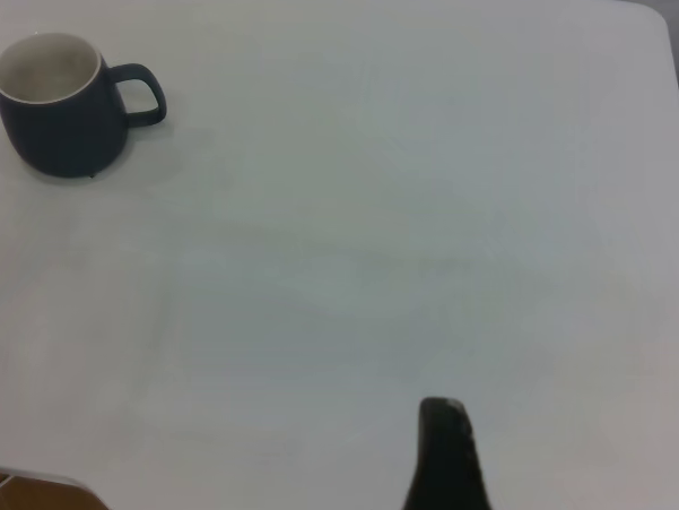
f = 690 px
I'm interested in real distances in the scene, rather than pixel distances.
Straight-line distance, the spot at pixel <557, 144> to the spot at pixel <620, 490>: 29.3 centimetres.
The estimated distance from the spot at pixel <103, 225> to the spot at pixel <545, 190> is 36.0 centimetres.
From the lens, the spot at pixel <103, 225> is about 53.9 centimetres away.
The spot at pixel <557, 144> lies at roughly 60.6 centimetres from the camera.
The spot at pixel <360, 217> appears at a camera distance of 55.6 centimetres.
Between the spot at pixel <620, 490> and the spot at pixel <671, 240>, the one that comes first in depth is the spot at pixel <620, 490>.
